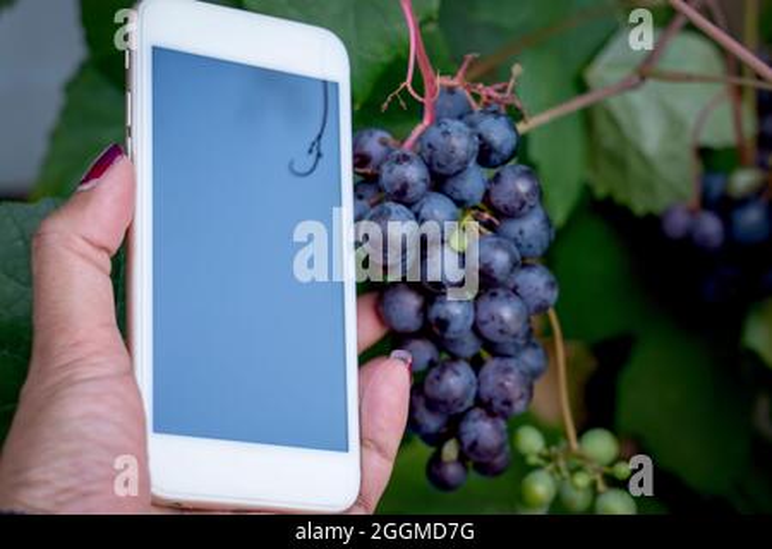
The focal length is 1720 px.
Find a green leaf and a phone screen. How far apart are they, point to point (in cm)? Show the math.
Green leaf: at (654, 124), depth ≈ 60.9 cm
Phone screen: at (242, 254), depth ≈ 49.7 cm
Gap in the image plane ≈ 14.5 cm
Depth gap = 60.9 - 49.7 = 11.2 cm
Total distance = √(gap in the image plane² + depth gap²) = √(14.5² + 11.2²) = 18.3 cm
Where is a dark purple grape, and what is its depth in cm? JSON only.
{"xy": [392, 234], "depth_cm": 46.7}
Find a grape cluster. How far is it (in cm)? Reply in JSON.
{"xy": [512, 280], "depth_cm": 48.8}
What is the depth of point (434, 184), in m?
0.479
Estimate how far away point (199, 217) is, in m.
0.491
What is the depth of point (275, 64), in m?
0.505
